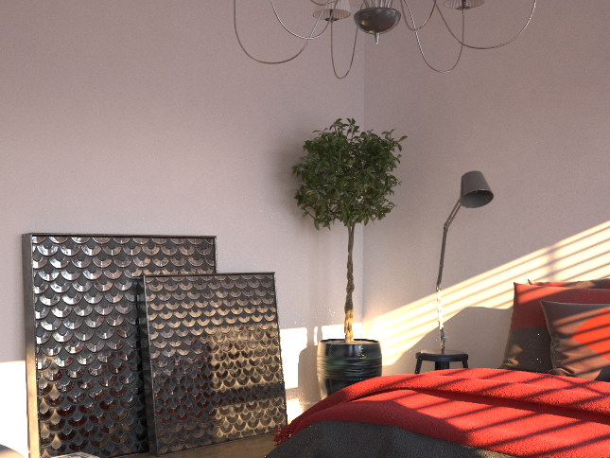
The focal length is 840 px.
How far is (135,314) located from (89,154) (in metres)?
0.93

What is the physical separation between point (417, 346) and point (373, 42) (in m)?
2.23

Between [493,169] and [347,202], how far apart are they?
39.1 inches

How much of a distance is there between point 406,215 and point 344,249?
51 centimetres

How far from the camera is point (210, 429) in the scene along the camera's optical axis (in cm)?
484

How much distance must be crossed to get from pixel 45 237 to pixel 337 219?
2365 mm

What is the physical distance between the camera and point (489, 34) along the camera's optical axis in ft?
18.3

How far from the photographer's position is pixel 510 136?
546cm

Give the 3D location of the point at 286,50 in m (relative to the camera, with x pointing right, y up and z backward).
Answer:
(-0.13, 1.19, -5.74)

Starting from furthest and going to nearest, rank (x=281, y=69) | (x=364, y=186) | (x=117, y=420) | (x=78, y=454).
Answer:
(x=281, y=69) > (x=364, y=186) > (x=117, y=420) > (x=78, y=454)

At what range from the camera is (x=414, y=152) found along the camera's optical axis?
19.6 feet

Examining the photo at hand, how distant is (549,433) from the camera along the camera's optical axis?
2.93 meters

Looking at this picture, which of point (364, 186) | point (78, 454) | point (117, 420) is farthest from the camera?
point (364, 186)

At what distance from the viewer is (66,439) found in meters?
4.31

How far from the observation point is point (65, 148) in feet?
14.8

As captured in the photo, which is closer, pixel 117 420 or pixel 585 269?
pixel 117 420

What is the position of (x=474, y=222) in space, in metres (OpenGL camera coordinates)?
(1.11, 0.04, -5.62)

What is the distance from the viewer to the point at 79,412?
172 inches

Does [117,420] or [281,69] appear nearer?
[117,420]

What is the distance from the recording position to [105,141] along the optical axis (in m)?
4.71

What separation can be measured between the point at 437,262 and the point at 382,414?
2.65 metres

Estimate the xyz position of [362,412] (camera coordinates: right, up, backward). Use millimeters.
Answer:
(234, -740, -3359)
